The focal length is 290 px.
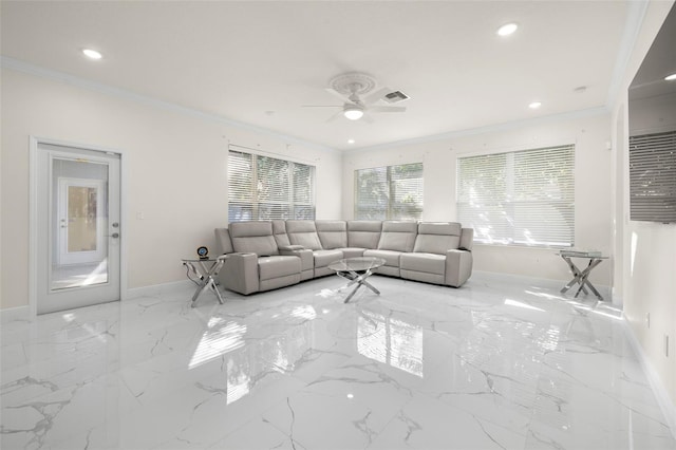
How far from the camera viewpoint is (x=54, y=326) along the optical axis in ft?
9.57

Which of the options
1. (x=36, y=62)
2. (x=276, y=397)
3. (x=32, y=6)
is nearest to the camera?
(x=276, y=397)

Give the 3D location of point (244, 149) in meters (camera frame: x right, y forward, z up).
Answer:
(-1.67, 5.23, 1.35)

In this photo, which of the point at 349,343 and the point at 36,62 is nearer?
the point at 349,343

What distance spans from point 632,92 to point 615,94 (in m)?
2.26

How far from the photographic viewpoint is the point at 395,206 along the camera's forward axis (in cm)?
651

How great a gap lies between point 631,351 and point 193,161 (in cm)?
551

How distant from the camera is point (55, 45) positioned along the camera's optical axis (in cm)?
279

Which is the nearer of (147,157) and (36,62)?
(36,62)

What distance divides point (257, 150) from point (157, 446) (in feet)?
15.6

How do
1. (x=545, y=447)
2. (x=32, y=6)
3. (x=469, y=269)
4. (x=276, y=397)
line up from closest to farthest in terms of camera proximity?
(x=545, y=447) → (x=276, y=397) → (x=32, y=6) → (x=469, y=269)

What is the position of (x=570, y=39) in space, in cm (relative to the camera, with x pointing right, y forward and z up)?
(209, 263, 166)

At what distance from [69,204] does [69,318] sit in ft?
4.37

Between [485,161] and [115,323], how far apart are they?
5872mm

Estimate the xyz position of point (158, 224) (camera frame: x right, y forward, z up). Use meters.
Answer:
(-2.55, 4.17, 0.01)

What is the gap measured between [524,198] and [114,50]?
229 inches

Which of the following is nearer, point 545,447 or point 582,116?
point 545,447

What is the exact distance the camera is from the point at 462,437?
1.42m

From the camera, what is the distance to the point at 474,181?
541cm

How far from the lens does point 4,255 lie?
3031 mm

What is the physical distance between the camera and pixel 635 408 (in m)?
1.67

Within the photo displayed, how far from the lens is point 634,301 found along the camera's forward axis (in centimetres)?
260

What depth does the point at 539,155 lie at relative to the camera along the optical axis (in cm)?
480
